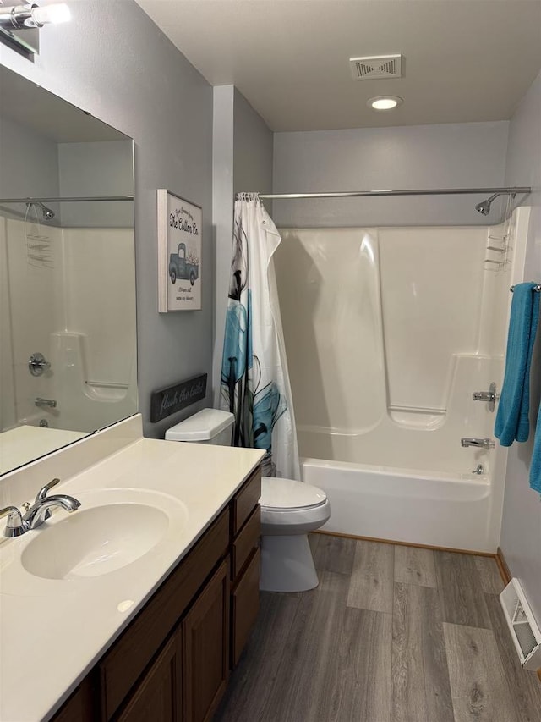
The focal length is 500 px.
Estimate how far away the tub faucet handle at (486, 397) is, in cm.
276.6
